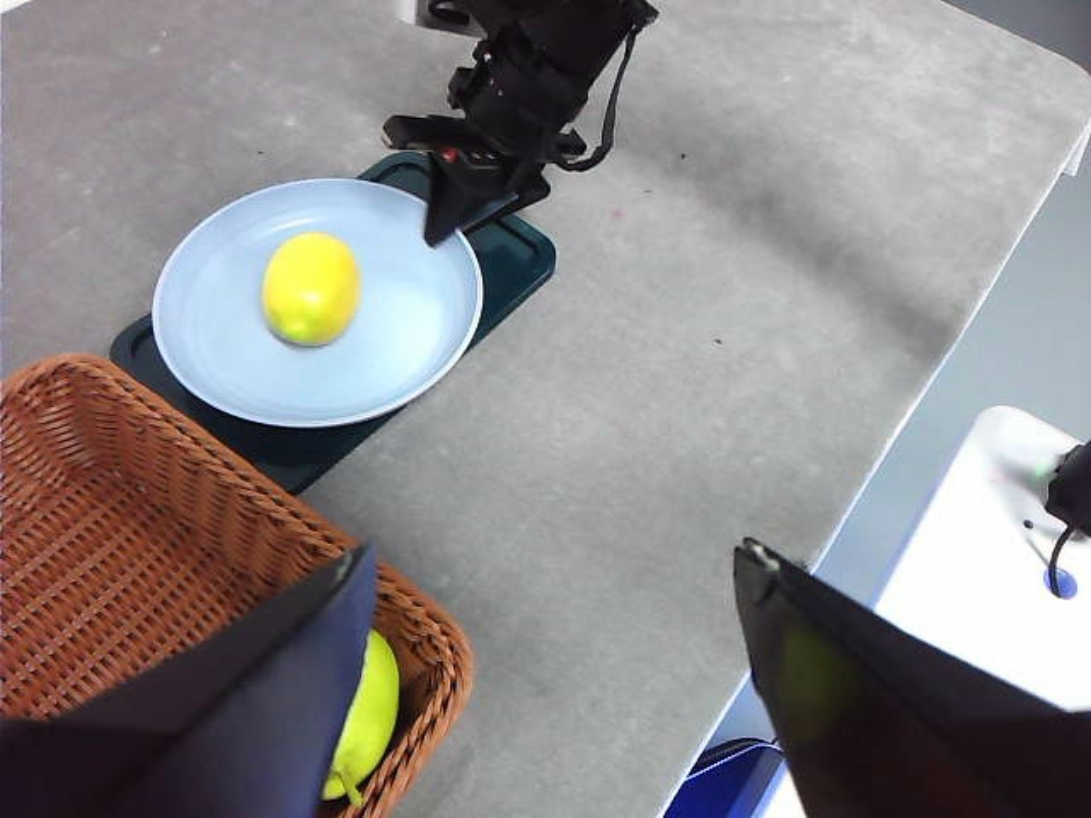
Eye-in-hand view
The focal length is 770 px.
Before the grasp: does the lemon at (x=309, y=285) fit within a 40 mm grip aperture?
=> no
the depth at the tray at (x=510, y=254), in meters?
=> Roughly 0.56 m from the viewpoint.
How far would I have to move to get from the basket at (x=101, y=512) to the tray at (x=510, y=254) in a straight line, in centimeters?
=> I get 30 cm.
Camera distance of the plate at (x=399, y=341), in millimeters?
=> About 510 mm.
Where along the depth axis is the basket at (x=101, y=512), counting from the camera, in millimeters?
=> 432 mm, roughly.
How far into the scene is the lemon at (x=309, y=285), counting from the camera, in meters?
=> About 0.47 m from the camera.
